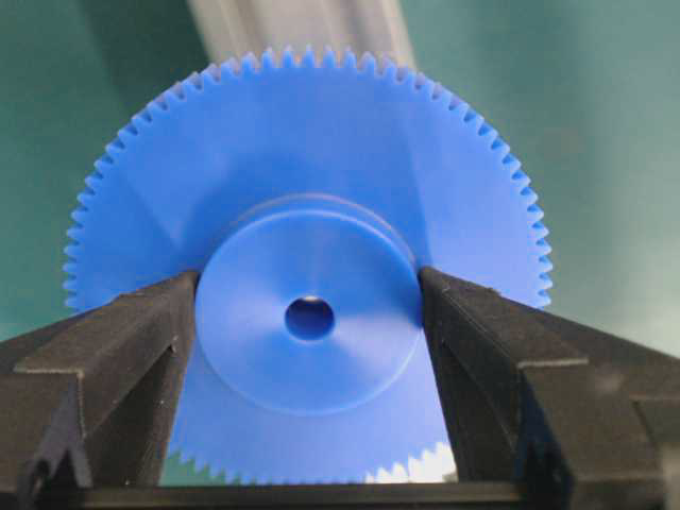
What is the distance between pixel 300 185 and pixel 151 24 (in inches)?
5.17

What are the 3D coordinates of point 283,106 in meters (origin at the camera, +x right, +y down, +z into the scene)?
(-0.010, -0.033, 0.154)

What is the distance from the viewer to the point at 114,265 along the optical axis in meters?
0.168

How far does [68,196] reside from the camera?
28.4 cm

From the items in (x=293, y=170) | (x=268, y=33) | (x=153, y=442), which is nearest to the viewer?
(x=153, y=442)

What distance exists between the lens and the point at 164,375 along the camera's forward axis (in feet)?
0.456

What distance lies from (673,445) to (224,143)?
11.2 cm

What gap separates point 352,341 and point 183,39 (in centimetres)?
15.3

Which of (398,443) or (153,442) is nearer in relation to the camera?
(153,442)

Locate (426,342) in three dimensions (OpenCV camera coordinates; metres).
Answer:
(0.022, 0.021, 0.155)

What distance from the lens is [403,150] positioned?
0.157m

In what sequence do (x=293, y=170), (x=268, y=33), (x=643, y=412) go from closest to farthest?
1. (x=643, y=412)
2. (x=293, y=170)
3. (x=268, y=33)

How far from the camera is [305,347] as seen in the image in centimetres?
16.0

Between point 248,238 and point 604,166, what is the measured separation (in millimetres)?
167

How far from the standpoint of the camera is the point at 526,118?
254 mm

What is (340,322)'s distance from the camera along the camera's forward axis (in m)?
0.158

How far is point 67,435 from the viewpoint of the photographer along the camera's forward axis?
0.094 meters

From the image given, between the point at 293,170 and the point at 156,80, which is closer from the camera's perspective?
the point at 293,170

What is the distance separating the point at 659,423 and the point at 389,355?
79mm

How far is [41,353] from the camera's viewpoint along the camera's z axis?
10.4cm

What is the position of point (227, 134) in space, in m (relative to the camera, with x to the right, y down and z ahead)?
(-0.023, -0.027, 0.156)

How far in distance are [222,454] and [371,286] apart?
0.220 feet

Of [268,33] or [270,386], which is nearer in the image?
[270,386]
